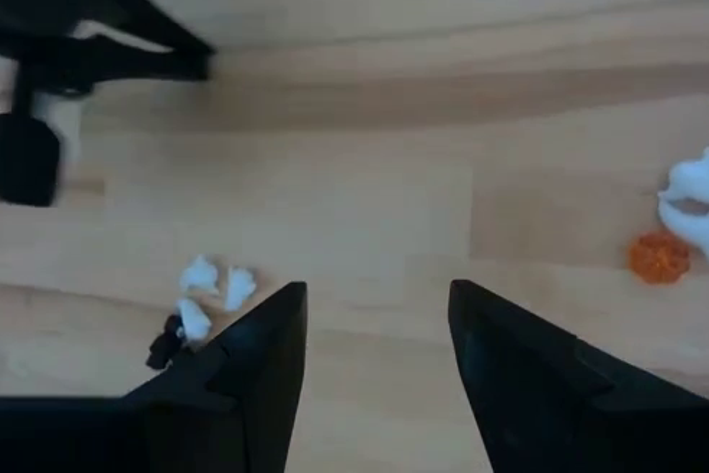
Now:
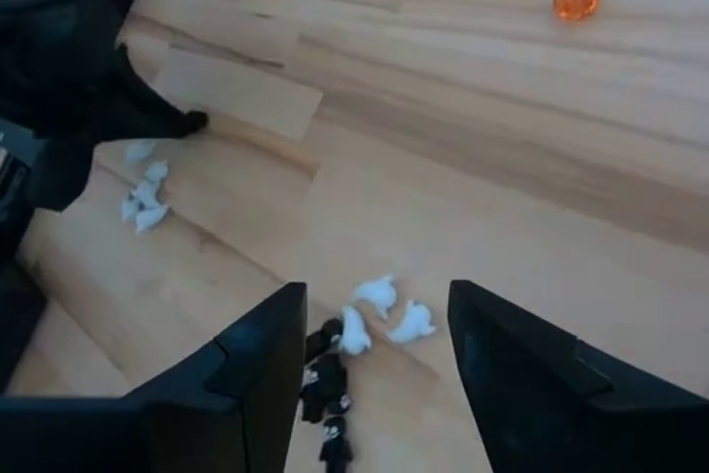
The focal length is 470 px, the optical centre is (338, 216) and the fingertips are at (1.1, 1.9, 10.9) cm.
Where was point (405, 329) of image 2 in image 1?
[233, 295]
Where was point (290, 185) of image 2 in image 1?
[87, 207]
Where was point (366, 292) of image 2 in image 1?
[191, 278]
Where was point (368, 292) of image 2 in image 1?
[192, 277]
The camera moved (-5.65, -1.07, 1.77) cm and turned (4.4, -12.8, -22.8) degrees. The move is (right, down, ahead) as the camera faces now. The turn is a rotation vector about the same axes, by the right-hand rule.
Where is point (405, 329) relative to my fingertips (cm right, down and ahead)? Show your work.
Match in image 1: (233, 295)
Lens distortion: small
Without the rotation = (233, 295) rotated by (-4.4, 12.8, 22.8) degrees = (308, 303)
Disparity in x = 308 - 405 = -97 px
Pixels from centre = 308 - 338 = -30 px
Depth = (focal length * move right - pixels from centre * move ahead) / disparity = (470 * (-5.65) - (-30) * 1.77) / (-97) = (-2655.5 - (-53.1)) / (-97) = -2602.4 / (-97) = 26.8 cm
Right of the camera = (x - centre x) * depth / focal length = (405 - 338) * 26.8 / 470 = 3.8 cm
Down from the camera = (y - centre y) * depth / focal length = (329 - 216) * 26.8 / 470 = 6.4 cm
Offset = (right, down, depth) - fingertips = (3.8, 6.4, 26.8) - (1.1, 1.9, 10.9) = (2.7, 4.5, 15.9) cm
Between the fingers? no
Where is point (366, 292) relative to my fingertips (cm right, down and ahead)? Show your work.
Match in image 1: (191, 278)
Lens distortion: small
Without the rotation = (191, 278) rotated by (-4.4, 12.8, 22.8) degrees = (278, 271)
Disparity in x = 278 - 366 = -88 px
Pixels from centre = 278 - 338 = -60 px
Depth = (focal length * move right - pixels from centre * move ahead) / disparity = (470 * (-5.65) - (-60) * 1.77) / (-88) = (-2655.5 - (-106.2)) / (-88) = -2549.3 / (-88) = 29.0 cm
Right of the camera = (x - centre x) * depth / focal length = (366 - 338) * 29.0 / 470 = 1.7 cm
Down from the camera = (y - centre y) * depth / focal length = (292 - 216) * 29.0 / 470 = 4.7 cm
Offset = (right, down, depth) - fingertips = (1.7, 4.7, 29.0) - (1.1, 1.9, 10.9) = (0.6, 2.8, 18.1) cm
Between the fingers? no
